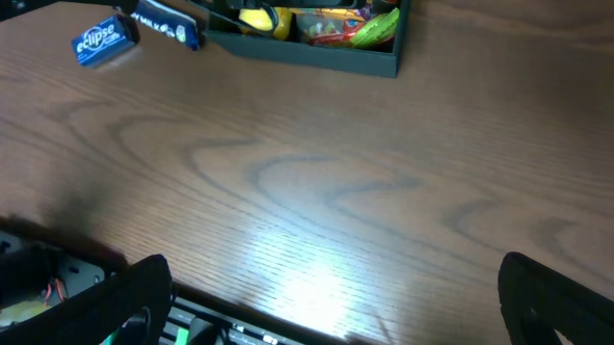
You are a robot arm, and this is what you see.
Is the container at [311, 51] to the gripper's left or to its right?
Left.
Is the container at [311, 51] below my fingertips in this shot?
No.
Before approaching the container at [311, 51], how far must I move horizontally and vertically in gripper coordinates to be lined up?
Left by 0.8 inches and up by 1.0 inches.
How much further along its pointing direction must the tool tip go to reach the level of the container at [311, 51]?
11.2 inches.
